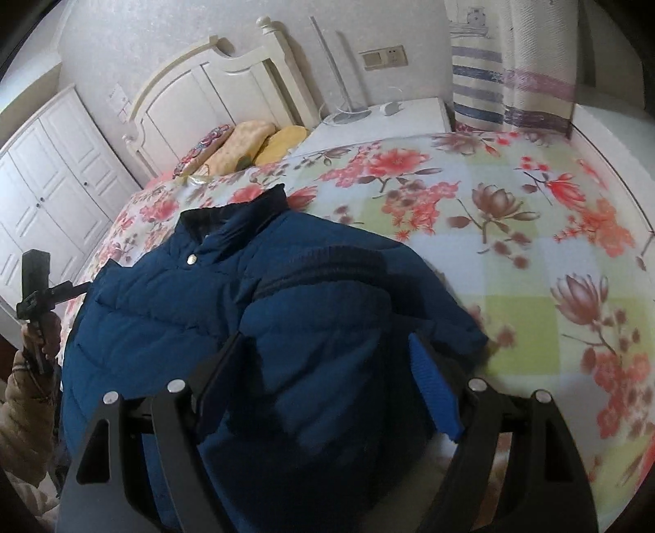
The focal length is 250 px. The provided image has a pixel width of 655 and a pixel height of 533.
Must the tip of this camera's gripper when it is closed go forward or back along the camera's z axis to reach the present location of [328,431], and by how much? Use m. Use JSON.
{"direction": "back", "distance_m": 0.043}

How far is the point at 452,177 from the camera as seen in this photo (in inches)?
9.55

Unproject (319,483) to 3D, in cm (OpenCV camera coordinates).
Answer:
(-0.3, 9.1, 8.0)

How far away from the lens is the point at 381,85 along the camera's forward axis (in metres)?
0.821

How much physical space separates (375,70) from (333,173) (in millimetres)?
827

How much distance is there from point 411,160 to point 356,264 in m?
0.222

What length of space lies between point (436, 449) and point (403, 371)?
0.058m

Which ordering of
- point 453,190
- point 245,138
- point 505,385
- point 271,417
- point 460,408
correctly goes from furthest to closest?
point 245,138 > point 453,190 > point 505,385 > point 271,417 > point 460,408

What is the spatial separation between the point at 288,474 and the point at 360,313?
8.0 cm

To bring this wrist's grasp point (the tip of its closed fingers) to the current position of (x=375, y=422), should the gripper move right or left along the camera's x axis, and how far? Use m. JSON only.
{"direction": "right", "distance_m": 0.021}

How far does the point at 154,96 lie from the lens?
992 millimetres

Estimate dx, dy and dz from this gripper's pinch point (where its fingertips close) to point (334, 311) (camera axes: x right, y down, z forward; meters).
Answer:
(0.002, -0.018, -0.017)

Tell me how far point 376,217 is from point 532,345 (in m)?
0.182

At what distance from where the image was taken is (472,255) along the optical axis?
0.180 meters

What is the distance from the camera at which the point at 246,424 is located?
0.298 ft

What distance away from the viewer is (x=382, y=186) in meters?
0.270

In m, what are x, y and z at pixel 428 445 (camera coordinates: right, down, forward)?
(0.059, 0.102, 0.113)

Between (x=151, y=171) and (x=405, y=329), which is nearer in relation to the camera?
(x=405, y=329)

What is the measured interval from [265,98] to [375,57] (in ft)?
1.750

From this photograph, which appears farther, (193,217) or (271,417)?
(193,217)

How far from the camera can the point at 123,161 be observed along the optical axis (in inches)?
62.24

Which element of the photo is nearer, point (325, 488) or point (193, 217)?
point (325, 488)

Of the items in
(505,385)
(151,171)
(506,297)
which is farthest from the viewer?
(151,171)

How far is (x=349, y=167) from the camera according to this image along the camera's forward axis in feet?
1.045

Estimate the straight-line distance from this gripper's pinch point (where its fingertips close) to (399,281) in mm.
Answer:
62

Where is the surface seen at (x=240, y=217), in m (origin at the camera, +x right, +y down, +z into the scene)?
(-0.088, -0.053, 0.245)

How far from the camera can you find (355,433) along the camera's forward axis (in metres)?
0.089
